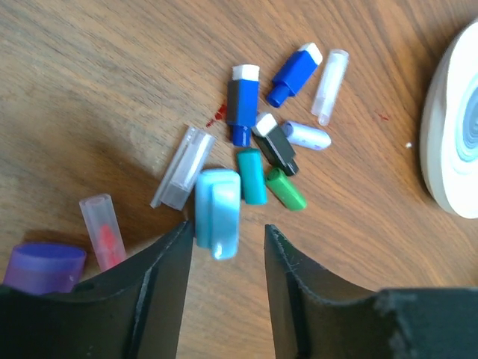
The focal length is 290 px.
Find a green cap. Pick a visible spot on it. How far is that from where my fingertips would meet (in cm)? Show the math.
Where the fingertips would meet: at (227, 230), depth ≈ 14.8 cm
Green cap: at (278, 182), depth ≈ 17.0 cm
Forward = object depth − fingertip depth = 17.0 − 14.8 = 2.2 cm
Right of the fingertips ≈ 2.8 cm
Down from the fingertips ≈ -2.4 cm
Distance = √(forward² + right² + down²) = √(2.2² + 2.8² + (-2.4)²) = 4.3 cm
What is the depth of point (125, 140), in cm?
13.2
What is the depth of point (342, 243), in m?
0.23
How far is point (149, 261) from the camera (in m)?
0.09
